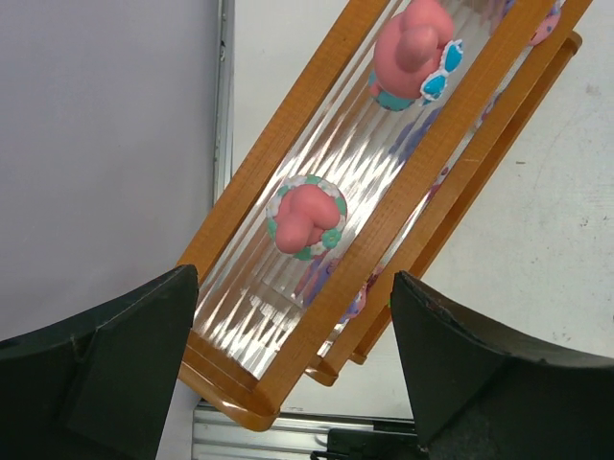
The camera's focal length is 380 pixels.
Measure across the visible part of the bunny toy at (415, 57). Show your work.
True size ~ 4.1 cm
Edge pixels: (378, 35), (448, 76)
Apparent size = sqrt((448 - 378)**2 + (76 - 35)**2) = 81 px
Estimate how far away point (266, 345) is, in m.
0.24
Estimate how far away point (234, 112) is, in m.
0.55
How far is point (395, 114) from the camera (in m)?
0.23
